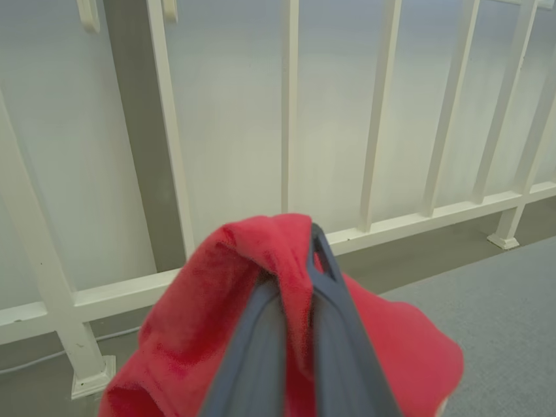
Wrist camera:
What's the additional depth of the point at <117, 352> compared with the point at <80, 404>?
=> Something like 8.8 cm.
Let me know the depth of the point at <508, 68>.
=> 70.9 cm.
The point at <47, 118> and the white railing at pixel <288, 104>: which is further from the camera?
=> The more distant is the point at <47, 118>.
Give an estimate of the distance between the white railing at pixel <288, 104> and the point at <508, 68>.
=> My estimate is 57.3 cm.
Find the distance between the point at <315, 104> and the camera.
=> Roughly 72.3 cm.
I want to know how far the point at <319, 70> is from the camera.
=> Its depth is about 69.8 cm.
What depth does the camera see the point at <52, 88> at?
=> The camera is 59.6 cm from the point at <52, 88>.
The point at <319, 70> and the point at <52, 88>: distance?
=> ~52.8 cm
